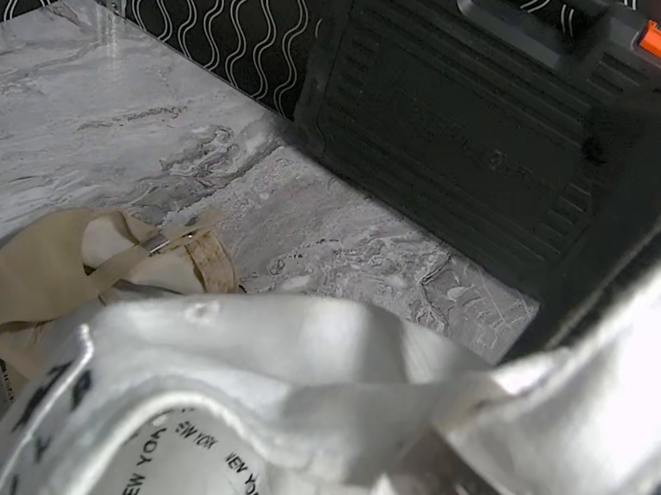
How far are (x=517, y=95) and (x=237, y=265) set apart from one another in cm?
30.5

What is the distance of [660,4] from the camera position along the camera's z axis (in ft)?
1.501

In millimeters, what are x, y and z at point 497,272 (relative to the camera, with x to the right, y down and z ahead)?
(192, 26, 601)

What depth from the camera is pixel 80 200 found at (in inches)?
21.04

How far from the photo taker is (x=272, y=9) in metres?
0.688

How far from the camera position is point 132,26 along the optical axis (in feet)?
2.400

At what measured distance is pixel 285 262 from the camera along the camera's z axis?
1.814 ft

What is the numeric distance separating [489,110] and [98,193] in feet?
1.265

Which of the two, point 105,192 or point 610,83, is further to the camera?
point 105,192

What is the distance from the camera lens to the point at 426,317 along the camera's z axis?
55.4cm

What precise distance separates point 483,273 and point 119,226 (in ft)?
1.272

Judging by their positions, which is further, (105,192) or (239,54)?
(239,54)

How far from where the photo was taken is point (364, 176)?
0.623 meters

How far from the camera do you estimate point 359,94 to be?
0.571 metres

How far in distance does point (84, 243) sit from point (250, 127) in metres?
0.268

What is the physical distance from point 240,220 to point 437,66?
245 mm

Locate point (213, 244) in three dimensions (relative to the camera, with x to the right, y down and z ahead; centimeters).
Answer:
(-10.2, -0.2, 49.1)

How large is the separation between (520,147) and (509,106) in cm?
3.9

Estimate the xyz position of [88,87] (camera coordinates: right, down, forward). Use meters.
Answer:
(-0.269, -0.169, 0.636)

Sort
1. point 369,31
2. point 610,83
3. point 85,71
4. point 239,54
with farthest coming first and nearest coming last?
1. point 239,54
2. point 85,71
3. point 369,31
4. point 610,83

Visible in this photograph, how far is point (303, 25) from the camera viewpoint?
676 millimetres

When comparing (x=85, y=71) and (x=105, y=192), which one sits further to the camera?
(x=85, y=71)

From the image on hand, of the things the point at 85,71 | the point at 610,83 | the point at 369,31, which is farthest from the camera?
the point at 85,71
